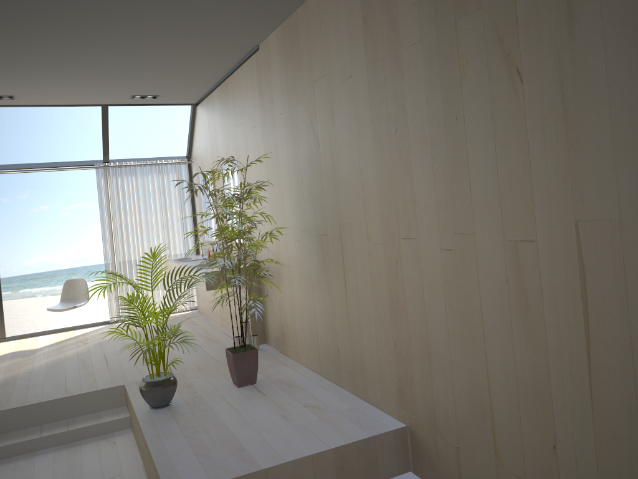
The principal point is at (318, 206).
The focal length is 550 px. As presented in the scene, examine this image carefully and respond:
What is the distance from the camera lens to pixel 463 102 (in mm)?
2504

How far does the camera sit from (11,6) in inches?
139

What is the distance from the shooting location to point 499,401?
8.07 feet

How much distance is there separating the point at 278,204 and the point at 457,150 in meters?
2.42

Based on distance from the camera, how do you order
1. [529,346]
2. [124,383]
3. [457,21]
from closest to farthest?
[529,346], [457,21], [124,383]

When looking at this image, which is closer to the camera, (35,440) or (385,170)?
(385,170)

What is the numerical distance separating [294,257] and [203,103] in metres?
3.10

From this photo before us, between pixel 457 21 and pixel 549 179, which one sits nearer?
pixel 549 179

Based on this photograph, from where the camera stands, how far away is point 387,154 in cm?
312

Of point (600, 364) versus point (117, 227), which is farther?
point (117, 227)

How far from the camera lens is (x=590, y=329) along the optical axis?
78.6 inches

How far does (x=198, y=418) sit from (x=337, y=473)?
1.07 metres

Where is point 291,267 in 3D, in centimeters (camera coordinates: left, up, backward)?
(23, -51, -460)

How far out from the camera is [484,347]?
8.27 feet

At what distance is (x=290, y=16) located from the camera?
419 cm

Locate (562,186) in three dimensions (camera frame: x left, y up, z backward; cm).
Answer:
(-91, 7, -205)

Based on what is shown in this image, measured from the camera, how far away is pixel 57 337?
6704 millimetres

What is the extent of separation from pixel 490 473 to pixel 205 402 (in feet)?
6.79

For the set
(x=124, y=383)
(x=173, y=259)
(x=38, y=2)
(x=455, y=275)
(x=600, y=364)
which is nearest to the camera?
(x=600, y=364)

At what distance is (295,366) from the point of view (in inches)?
179

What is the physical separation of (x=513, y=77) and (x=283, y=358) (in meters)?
3.37

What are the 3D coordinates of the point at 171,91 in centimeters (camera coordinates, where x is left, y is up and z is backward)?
(170, 131, -634)

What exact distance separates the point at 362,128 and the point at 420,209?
2.39 feet
